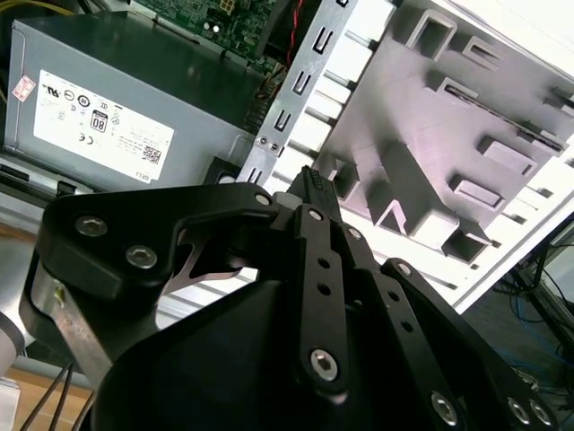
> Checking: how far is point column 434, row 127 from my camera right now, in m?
I'd estimate 0.35m.
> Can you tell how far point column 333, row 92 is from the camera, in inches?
The depth is 14in.
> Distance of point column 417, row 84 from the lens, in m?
It's roughly 0.33m from the lens.
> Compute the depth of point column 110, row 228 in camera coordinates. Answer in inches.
Maybe 3in.
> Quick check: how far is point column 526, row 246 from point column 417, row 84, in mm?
Best guess: 257mm.
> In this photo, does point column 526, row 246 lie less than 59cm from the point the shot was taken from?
yes
